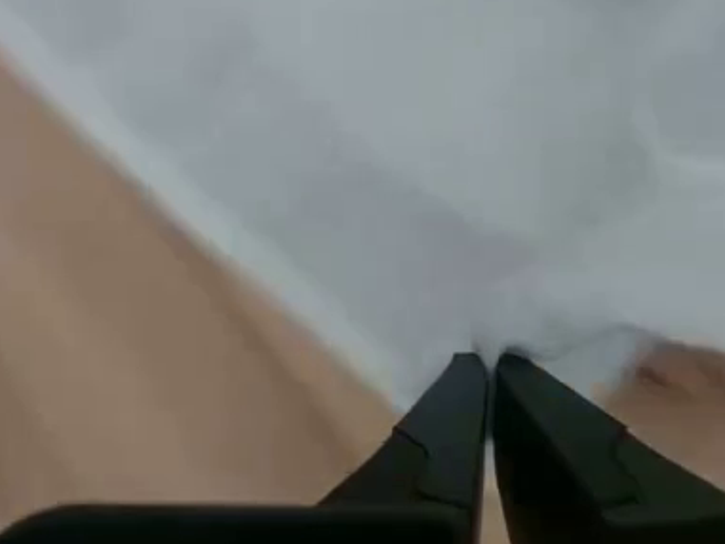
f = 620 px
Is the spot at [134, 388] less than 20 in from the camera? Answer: Yep
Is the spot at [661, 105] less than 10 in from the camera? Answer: Yep
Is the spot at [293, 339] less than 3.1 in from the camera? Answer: Nope
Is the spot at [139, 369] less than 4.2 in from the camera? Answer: Nope
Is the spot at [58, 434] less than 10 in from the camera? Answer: Yep
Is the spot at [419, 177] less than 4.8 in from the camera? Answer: Nope
